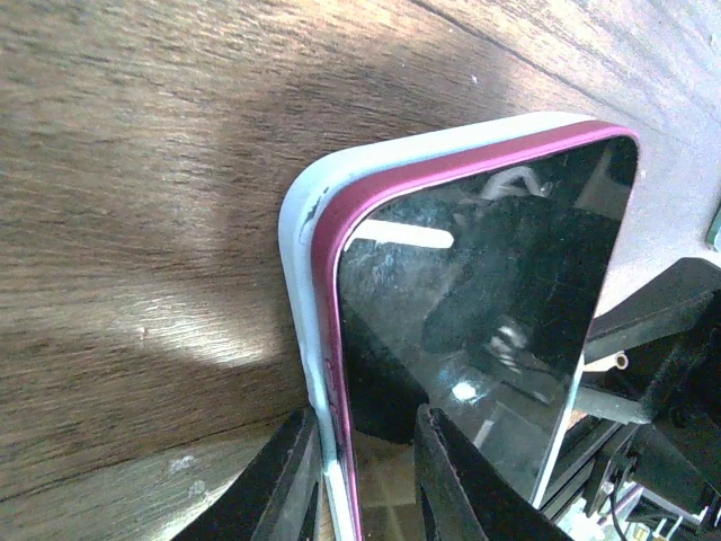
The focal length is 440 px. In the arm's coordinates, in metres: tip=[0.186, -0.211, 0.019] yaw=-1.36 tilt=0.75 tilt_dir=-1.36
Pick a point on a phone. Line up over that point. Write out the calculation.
Phone: pixel (446, 253)
Going straight down, the gripper lands at: (367, 435)
Error right in the image ≈ 0.012 m
Error up in the image ≈ 0.041 m
Image right, in the arm's axes = (cos(yaw), sin(yaw)) = (cos(-1.36), sin(-1.36)) = (0.209, -0.978)
Image up, in the arm's axes = (-sin(yaw), cos(yaw)) = (0.978, 0.209)
Move = error right * image right + error up * image up = 0.012 * (0.209, -0.978) + 0.041 * (0.978, 0.209) = (0.043, -0.003) m
New position = tip + move = (0.186, -0.211) + (0.043, -0.003) = (0.229, -0.214) m
Length of the move = sqrt(0.043^2 + (-0.003)^2) = 0.043 m
Lined up before the move (within 0.02 m)? 0.043 >= 0.02, so no
